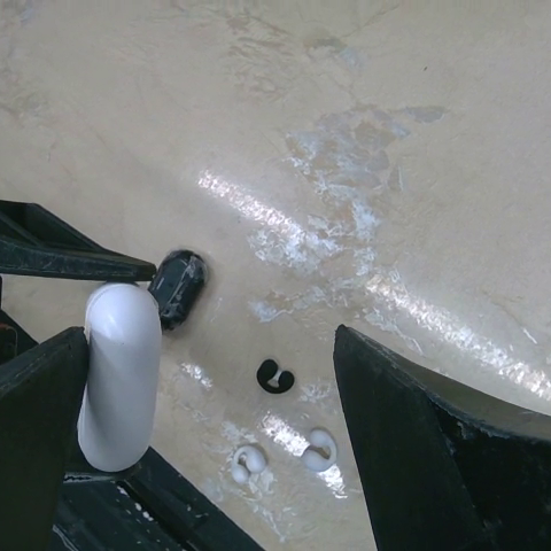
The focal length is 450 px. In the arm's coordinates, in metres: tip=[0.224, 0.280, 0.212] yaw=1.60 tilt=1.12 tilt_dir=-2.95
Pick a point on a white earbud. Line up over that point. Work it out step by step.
White earbud: pixel (250, 456)
Spot straight below the gripper: (299, 361)
Gap right in the picture ≈ -0.038 m
Gap up in the picture ≈ -0.068 m
Picture right, in the arm's axes = (cos(yaw), sin(yaw)) = (cos(1.60), sin(1.60)) = (-0.029, 1.000)
Picture up, in the arm's axes = (-sin(yaw), cos(yaw)) = (-1.000, -0.029)
Move = gap right · picture right + gap up · picture up = -0.038 · (-0.029, 1.000) + (-0.068) · (-1.000, -0.029) = (0.069, -0.036) m
New position = tip + move = (0.224, 0.280) + (0.069, -0.036) = (0.293, 0.244) m
Length of the move = √(0.069² + (-0.036)²) = 0.078 m
Lined up to begin with (within 0.02 m)? 0.078 ≥ 0.02, so no
